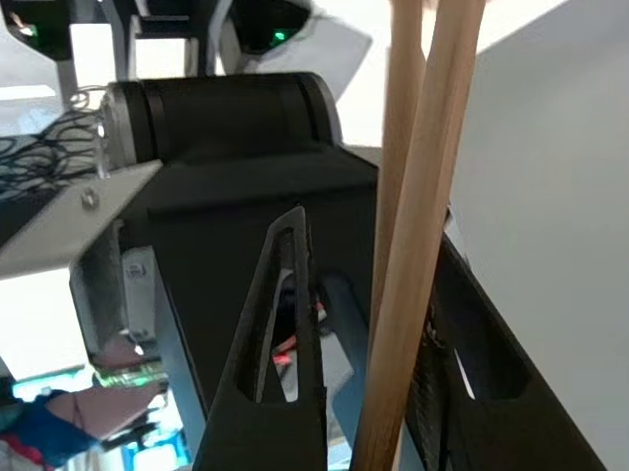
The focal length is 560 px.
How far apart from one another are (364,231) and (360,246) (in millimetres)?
11

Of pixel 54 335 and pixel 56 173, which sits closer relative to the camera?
pixel 54 335

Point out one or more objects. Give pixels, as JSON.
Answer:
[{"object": "chopsticks", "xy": [428, 188]}]

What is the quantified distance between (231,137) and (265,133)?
2.7cm

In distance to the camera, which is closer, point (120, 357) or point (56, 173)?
point (120, 357)

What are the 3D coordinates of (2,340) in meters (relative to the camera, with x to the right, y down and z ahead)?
(-0.192, 0.064, 0.327)

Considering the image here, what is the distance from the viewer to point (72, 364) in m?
0.383

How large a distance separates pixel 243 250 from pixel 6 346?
0.162m

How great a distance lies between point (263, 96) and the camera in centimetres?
42.7

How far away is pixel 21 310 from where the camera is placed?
0.308 metres

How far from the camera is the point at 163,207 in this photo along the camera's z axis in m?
0.325

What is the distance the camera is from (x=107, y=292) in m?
0.341

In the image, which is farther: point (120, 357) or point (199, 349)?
point (120, 357)

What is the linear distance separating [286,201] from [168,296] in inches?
3.85

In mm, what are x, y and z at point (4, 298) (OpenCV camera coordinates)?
(-171, 35, 294)

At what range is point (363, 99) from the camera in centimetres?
84.1

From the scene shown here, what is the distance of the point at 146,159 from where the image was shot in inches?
14.87

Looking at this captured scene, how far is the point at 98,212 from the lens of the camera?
314 mm
